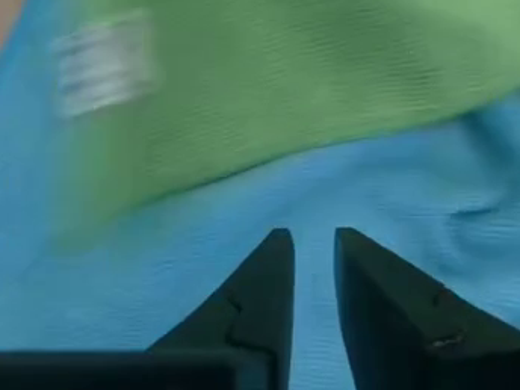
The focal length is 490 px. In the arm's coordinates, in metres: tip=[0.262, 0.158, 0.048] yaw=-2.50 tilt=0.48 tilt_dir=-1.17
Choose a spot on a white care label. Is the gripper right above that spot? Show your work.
White care label: pixel (103, 53)
Where the gripper would land: (275, 233)
Gap right in the picture ≈ -0.059 m
Gap up in the picture ≈ 0.060 m
Picture right, in the arm's axes = (cos(yaw), sin(yaw)) = (cos(-2.50), sin(-2.50)) = (-0.801, -0.598)
Picture up, in the arm's axes = (-sin(yaw), cos(yaw)) = (0.598, -0.801)
Move = gap right * picture right + gap up * picture up = -0.059 * (-0.801, -0.598) + 0.060 * (0.598, -0.801) = (0.083, -0.013) m
New position = tip + move = (0.262, 0.158) + (0.083, -0.013) = (0.345, 0.145) m
Length of the move = sqrt(0.083^2 + (-0.013)^2) = 0.084 m
Lined up (within 0.02 m)? 0.084 >= 0.02, so no
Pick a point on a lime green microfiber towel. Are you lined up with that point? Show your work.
Lime green microfiber towel: pixel (348, 9)
Where the gripper would land: (275, 233)
Gap right in the picture ≈ 0.026 m
Gap up in the picture ≈ 0.079 m
Picture right, in the arm's axes = (cos(yaw), sin(yaw)) = (cos(-2.50), sin(-2.50)) = (-0.801, -0.598)
Picture up, in the arm's axes = (-sin(yaw), cos(yaw)) = (0.598, -0.801)
Move = gap right * picture right + gap up * picture up = 0.026 * (-0.801, -0.598) + 0.079 * (0.598, -0.801) = (0.026, -0.079) m
New position = tip + move = (0.262, 0.158) + (0.026, -0.079) = (0.288, 0.079) m
Length of the move = sqrt(0.026^2 + (-0.079)^2) = 0.083 m
Lined up (within 0.02 m)? 0.083 >= 0.02, so no
